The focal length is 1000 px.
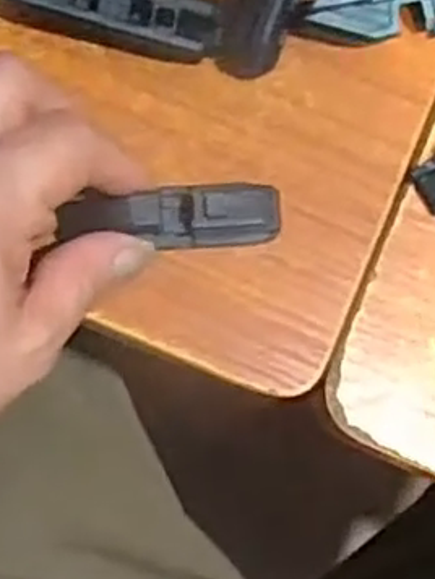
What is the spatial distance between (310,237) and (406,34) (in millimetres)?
83

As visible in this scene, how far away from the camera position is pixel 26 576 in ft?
1.357

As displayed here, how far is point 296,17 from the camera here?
36.4 centimetres

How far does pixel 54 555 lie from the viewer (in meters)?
0.415

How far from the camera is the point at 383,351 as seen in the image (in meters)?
0.353

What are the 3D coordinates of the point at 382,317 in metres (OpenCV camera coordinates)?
(0.058, 0.010, 0.355)

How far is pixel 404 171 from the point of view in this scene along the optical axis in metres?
0.363

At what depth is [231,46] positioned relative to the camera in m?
0.358

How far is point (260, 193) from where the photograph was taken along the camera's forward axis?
1.132ft

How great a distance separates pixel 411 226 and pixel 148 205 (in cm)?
9.6

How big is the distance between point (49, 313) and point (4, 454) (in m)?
0.128

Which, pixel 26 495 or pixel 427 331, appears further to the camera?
pixel 26 495

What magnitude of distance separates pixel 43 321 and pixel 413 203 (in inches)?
5.62

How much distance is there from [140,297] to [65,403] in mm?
116

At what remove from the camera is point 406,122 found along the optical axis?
0.366 meters

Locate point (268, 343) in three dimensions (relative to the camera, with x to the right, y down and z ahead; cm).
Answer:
(1.8, 1.9, 35.1)

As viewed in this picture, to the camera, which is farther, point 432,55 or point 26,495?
point 26,495

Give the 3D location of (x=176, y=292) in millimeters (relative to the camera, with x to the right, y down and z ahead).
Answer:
(-14, 1, 348)

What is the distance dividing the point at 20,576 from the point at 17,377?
156 millimetres

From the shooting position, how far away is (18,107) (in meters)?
0.308
